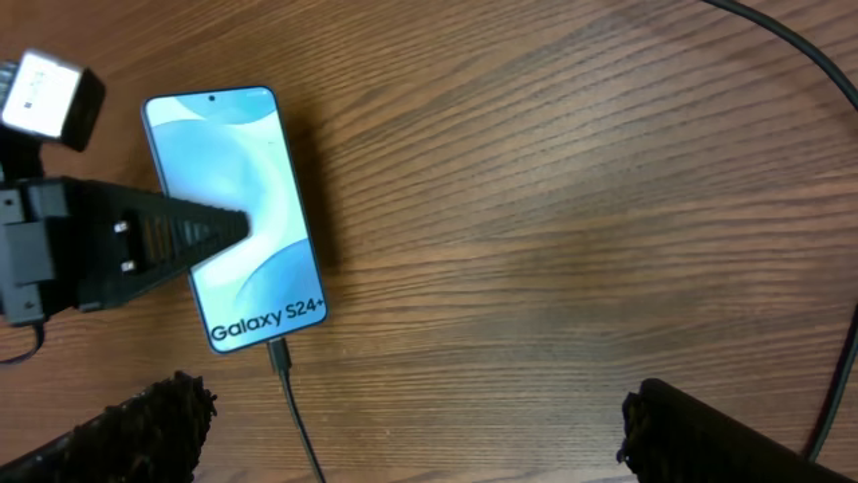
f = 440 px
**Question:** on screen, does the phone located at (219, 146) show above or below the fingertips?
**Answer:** Above

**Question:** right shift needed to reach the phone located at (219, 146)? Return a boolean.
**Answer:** False

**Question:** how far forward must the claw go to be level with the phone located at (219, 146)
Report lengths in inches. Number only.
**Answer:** 7.3

